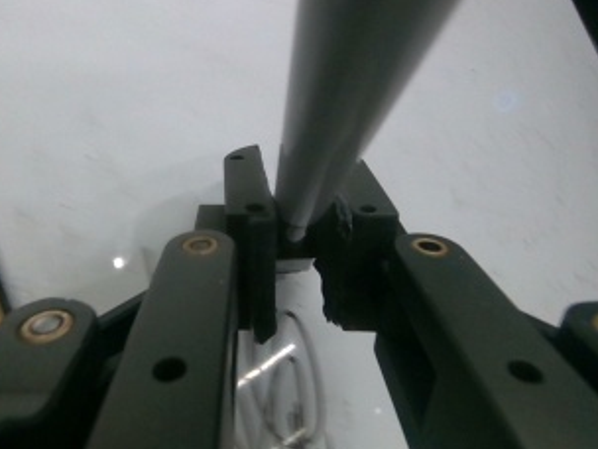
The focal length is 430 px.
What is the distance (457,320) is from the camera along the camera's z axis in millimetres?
64

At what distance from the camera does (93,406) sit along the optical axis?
0.196 ft

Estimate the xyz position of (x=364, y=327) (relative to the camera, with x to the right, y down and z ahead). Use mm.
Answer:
(14, 23, 95)

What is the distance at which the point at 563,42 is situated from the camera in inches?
11.74

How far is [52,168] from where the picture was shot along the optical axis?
93 mm

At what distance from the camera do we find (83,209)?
0.095 m

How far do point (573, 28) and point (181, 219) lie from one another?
1.090ft

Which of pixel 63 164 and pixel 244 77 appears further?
pixel 244 77

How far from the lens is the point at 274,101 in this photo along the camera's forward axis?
0.138 meters

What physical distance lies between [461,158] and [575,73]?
16.7 centimetres

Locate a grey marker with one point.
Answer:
(355,77)

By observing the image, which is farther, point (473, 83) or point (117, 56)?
point (473, 83)

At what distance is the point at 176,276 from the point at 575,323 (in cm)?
6.1

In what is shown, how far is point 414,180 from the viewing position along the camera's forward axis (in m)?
0.167

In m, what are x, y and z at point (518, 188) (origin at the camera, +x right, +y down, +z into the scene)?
(0.103, -0.017, 0.211)

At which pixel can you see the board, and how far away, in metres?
[91, 115], 0.101 metres

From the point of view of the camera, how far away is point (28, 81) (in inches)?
3.73

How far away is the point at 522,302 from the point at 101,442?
18.3cm
